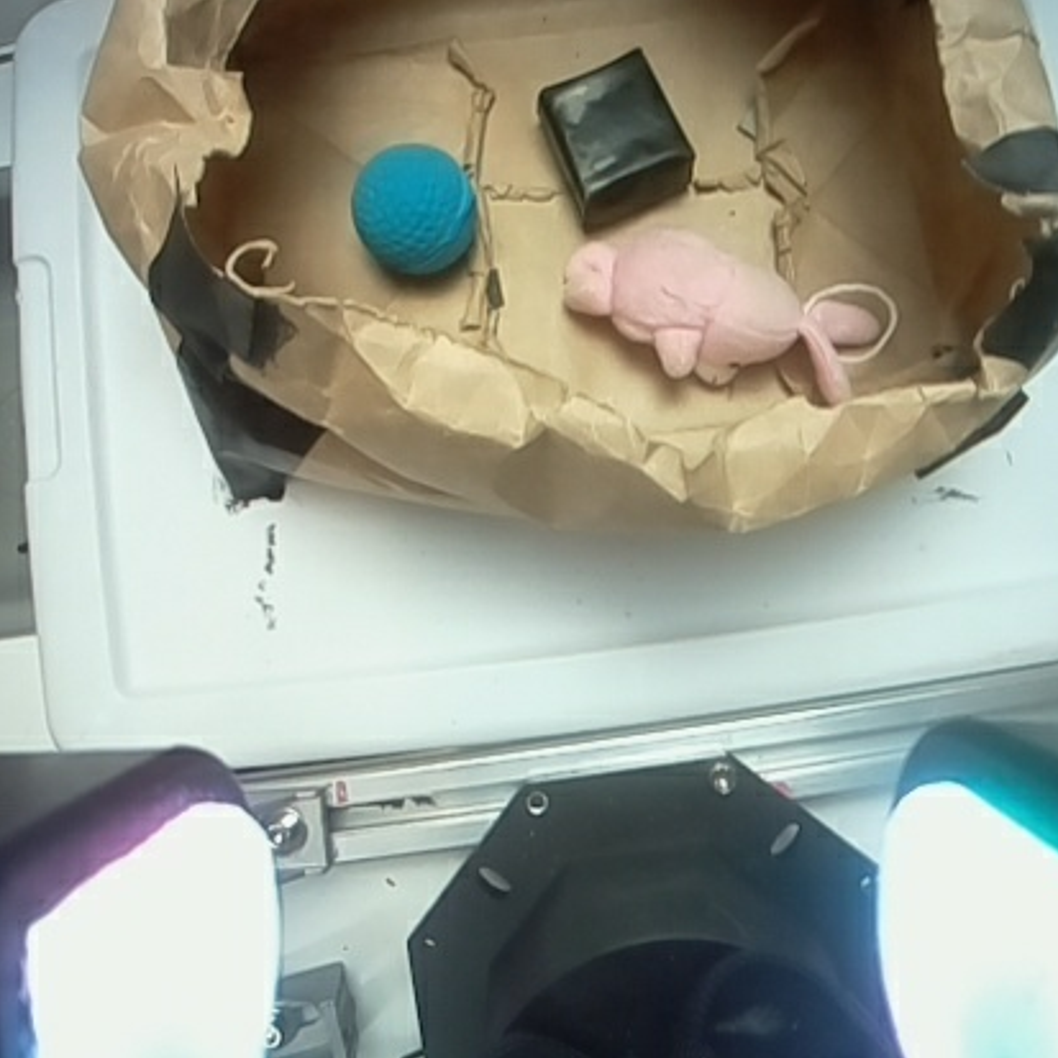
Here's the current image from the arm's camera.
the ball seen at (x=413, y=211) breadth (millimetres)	42
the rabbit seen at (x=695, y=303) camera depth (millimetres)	287
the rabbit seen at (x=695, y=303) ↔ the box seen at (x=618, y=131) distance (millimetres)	67
